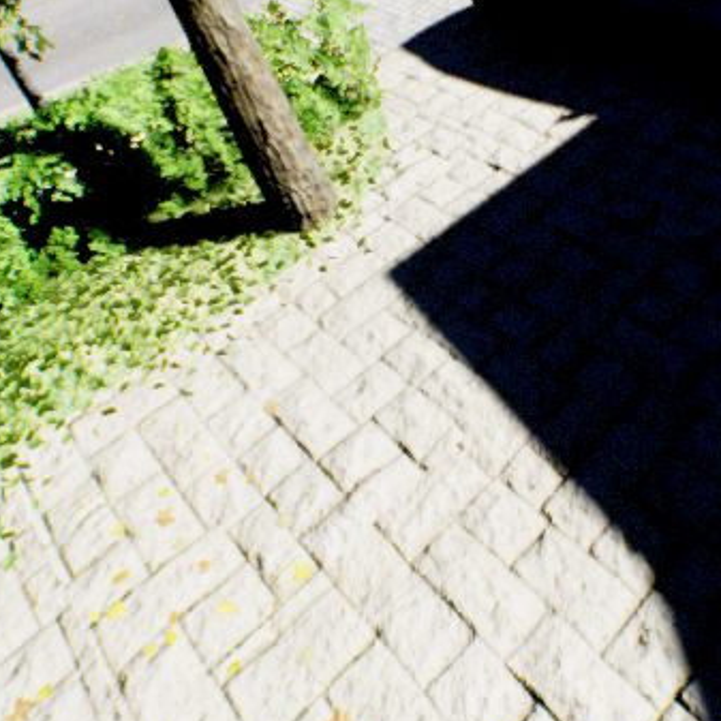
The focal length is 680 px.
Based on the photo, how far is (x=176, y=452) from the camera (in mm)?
5388

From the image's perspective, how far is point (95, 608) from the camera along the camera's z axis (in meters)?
4.80

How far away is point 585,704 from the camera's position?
361 centimetres

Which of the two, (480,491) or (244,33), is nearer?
(480,491)

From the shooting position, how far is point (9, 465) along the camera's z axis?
573cm

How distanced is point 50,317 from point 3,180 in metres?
1.26

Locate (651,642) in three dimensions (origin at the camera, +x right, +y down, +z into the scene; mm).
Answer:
(1532, 1442, 3662)

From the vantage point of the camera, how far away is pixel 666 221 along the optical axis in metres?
5.45

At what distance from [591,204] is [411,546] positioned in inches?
133

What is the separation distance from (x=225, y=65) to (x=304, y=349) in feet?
7.85

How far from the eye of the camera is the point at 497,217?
19.9 ft

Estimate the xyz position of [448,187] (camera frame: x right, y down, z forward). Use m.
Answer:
(0.87, -1.72, 6.54)

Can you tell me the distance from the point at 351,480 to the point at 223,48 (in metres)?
3.48

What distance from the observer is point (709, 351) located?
4563mm

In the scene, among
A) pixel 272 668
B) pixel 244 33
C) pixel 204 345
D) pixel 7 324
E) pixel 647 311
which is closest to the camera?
pixel 272 668

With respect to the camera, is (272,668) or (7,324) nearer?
(272,668)

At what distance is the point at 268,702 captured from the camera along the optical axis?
4.13m

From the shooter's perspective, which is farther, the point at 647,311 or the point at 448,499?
the point at 647,311

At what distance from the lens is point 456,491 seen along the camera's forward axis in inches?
178

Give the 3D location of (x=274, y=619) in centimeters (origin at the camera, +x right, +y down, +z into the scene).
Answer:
(-43, 142, 440)

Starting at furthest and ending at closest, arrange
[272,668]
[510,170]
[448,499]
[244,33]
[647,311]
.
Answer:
[510,170], [244,33], [647,311], [448,499], [272,668]

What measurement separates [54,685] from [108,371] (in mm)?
2325

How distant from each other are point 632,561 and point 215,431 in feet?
9.93
